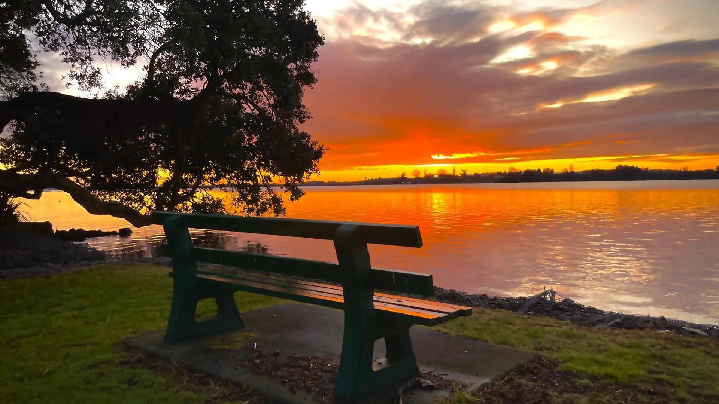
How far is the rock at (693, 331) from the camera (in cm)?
619.9
